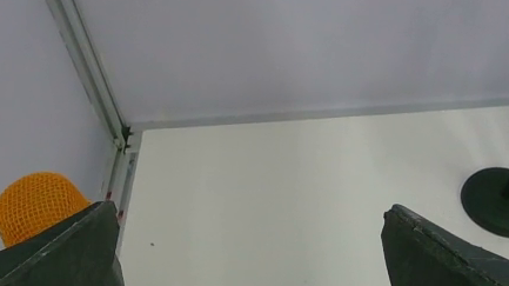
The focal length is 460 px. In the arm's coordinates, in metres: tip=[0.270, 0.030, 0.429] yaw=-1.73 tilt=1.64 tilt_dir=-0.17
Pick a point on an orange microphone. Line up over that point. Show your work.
Orange microphone: pixel (39, 215)
Going straight down, the gripper lands: below the image
Gap right in the image ≈ -0.104 m
Gap up in the image ≈ 0.041 m
Image right, in the arm's axes = (cos(yaw), sin(yaw)) = (cos(-1.73), sin(-1.73)) = (-0.159, -0.987)
Image up, in the arm's axes = (-sin(yaw), cos(yaw)) = (0.987, -0.159)
Move = gap right × image right + gap up × image up = -0.104 × (-0.159, -0.987) + 0.041 × (0.987, -0.159) = (0.057, 0.096) m
Goal = tip + move = (0.270, 0.030) + (0.057, 0.096) = (0.327, 0.126) m
Length of the move = √(0.057² + 0.096²) = 0.112 m
Lined up before the move (within 0.02 m)? 0.112 ≥ 0.02, so no
